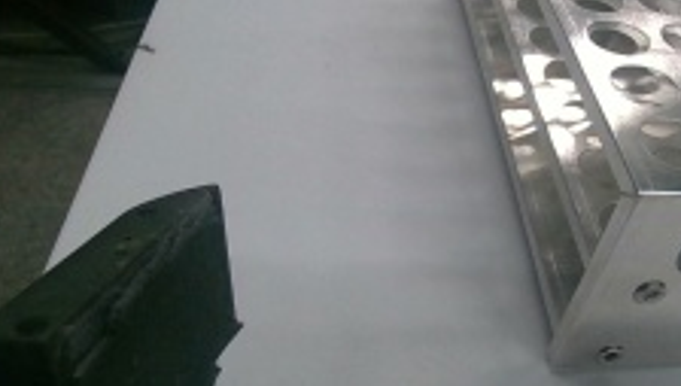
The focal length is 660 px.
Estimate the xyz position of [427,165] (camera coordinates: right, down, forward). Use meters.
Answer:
(0.034, -0.010, 0.251)

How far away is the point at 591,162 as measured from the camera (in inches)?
6.64

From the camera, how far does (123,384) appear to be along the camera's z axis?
0.232 ft

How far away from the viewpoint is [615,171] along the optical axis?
0.479 feet

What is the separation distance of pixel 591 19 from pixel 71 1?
1.350 m

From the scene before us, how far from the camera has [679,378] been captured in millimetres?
184

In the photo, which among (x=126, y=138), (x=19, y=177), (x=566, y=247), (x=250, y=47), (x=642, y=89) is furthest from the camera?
(x=19, y=177)

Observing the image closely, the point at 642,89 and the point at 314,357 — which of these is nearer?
the point at 642,89

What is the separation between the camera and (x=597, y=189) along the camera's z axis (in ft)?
0.536

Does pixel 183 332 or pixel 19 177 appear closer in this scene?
pixel 183 332

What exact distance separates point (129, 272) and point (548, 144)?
0.487 feet

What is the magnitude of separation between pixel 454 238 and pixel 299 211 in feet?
0.178

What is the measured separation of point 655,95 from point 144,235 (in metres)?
0.134

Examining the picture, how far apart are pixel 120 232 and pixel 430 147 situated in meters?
0.187

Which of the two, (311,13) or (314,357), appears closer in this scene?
(314,357)

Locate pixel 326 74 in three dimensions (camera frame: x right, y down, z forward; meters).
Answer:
(-0.005, -0.051, 0.293)

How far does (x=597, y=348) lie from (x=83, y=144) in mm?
1214

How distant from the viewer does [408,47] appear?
0.309 m

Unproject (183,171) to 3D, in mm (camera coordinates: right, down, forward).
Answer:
(-54, -7, 249)

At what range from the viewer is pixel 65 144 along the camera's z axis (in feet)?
4.161

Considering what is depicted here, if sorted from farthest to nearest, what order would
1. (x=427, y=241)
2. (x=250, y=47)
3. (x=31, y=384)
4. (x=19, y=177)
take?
(x=19, y=177), (x=250, y=47), (x=427, y=241), (x=31, y=384)

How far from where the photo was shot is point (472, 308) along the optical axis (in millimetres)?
203

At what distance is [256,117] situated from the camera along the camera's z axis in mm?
271
